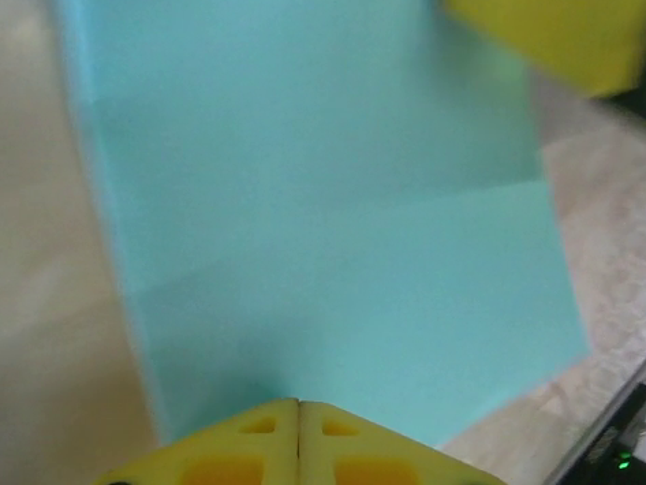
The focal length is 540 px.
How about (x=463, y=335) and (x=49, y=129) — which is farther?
(x=463, y=335)

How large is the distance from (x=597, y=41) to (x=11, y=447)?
0.319 feet

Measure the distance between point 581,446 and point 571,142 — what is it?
237 mm

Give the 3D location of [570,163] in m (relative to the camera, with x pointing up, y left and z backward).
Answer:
(0.025, -0.079, -0.174)

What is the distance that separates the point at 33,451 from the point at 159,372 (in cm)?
2.0

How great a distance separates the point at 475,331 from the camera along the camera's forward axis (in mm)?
162

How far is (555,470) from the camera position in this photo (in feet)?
0.989

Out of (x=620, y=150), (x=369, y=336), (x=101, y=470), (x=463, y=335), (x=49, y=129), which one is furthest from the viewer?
(x=620, y=150)

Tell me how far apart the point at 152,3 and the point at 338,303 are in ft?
0.216

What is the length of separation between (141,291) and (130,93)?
0.027 meters

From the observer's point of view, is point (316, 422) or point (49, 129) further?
point (316, 422)

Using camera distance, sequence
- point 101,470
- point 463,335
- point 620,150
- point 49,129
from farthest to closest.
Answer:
point 620,150, point 463,335, point 101,470, point 49,129

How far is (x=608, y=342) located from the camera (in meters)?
0.293

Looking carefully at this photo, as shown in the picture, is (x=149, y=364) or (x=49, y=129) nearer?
(x=49, y=129)

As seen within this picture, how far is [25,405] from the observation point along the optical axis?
0.220 feet

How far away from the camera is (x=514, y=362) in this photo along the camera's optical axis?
19.5 centimetres

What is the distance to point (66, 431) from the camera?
0.238 ft

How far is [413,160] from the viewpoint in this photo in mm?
112

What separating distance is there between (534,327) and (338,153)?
13.5cm

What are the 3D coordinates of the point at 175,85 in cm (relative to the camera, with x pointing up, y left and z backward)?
(2.0, 1.9, -6.8)

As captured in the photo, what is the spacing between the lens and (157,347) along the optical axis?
8.0 centimetres

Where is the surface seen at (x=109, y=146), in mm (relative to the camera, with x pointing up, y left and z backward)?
(12, 26, -64)

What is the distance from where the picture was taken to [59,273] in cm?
6.5
